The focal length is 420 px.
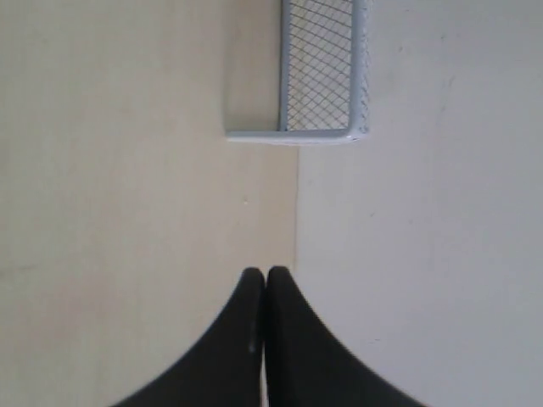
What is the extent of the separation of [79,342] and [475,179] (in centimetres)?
34.9

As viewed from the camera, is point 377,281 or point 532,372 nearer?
point 532,372

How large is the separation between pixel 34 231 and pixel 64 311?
54mm

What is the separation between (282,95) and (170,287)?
0.224 meters

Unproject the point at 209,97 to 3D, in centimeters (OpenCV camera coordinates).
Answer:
(-5.1, -7.4, 34.7)

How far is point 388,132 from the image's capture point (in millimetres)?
431

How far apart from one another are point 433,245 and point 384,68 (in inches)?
7.28

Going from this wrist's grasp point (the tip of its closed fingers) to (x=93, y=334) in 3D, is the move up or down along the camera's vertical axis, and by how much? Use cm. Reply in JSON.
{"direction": "down", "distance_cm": 6.4}

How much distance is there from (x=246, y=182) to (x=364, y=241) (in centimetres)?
14.8

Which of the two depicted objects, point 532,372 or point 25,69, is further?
point 532,372

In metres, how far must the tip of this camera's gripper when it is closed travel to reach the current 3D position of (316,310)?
0.381

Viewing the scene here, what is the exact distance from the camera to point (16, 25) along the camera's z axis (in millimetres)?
226

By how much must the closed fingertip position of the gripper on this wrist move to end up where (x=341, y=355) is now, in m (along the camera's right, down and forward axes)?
(0.013, -0.002, -0.045)

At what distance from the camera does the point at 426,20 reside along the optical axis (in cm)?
40.8

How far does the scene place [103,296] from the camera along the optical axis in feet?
0.906

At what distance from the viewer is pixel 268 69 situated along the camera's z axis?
416mm

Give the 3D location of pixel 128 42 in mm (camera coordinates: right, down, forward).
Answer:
(-95, -97, 282)

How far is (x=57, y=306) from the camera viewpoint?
0.826 ft

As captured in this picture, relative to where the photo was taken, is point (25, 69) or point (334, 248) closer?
point (25, 69)

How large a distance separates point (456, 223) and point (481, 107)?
0.358ft

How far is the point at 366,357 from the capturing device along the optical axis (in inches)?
17.71

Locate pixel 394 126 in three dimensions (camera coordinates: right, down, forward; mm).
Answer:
(126, -61, 427)

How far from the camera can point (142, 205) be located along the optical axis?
0.298m

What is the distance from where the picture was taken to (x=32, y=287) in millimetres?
240

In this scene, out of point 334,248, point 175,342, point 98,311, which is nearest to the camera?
point 98,311

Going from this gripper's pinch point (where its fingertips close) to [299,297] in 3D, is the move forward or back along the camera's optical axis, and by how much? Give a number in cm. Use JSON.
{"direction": "back", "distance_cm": 2.2}

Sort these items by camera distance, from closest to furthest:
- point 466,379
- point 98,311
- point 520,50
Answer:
point 98,311
point 520,50
point 466,379
